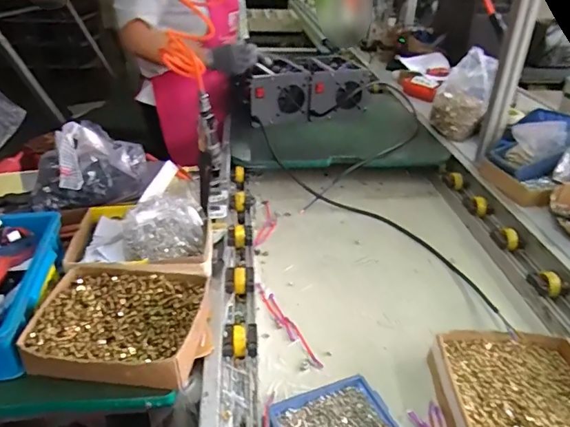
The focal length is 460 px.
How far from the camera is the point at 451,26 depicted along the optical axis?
1.754 m

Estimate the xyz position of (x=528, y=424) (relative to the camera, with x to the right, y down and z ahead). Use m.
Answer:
(0.316, 0.273, 0.600)

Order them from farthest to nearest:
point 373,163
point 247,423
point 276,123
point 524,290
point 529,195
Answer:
1. point 276,123
2. point 373,163
3. point 529,195
4. point 524,290
5. point 247,423

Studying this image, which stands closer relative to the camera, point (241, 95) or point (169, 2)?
point (169, 2)

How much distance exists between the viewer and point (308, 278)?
0.909 m

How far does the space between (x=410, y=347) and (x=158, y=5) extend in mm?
1093

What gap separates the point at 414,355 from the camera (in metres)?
0.752

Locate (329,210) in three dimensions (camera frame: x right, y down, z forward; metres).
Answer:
(0.108, -0.008, 1.137)

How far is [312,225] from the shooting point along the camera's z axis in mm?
1090

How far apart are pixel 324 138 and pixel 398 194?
26.3 centimetres

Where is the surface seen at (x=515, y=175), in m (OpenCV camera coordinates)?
(0.519, -0.085, 1.044)

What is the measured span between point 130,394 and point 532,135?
0.984 metres

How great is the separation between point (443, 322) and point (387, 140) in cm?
60.8

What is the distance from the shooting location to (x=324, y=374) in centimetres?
71.6

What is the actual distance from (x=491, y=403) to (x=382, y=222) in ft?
1.633

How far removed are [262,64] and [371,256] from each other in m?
0.755

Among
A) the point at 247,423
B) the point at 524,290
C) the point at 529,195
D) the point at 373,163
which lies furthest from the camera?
the point at 373,163

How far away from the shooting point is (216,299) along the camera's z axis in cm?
74.9

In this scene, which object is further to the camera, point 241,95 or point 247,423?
point 241,95

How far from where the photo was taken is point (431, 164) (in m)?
1.292

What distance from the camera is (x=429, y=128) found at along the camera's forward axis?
1427mm

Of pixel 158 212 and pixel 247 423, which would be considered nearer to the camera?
pixel 247 423

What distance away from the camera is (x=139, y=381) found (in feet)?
1.909
